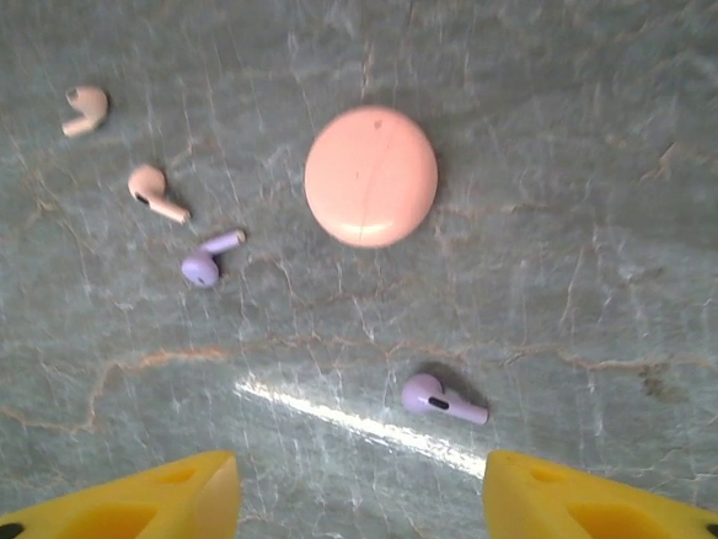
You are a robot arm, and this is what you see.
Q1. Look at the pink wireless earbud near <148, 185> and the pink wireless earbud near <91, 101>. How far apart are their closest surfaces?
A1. 3.5 centimetres

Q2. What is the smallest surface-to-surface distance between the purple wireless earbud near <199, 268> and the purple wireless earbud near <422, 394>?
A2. 9.2 centimetres

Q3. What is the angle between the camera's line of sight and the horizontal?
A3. 68 degrees

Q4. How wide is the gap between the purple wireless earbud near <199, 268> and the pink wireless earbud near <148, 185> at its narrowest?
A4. 1.4 centimetres

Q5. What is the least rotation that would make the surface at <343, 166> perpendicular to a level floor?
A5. 84 degrees

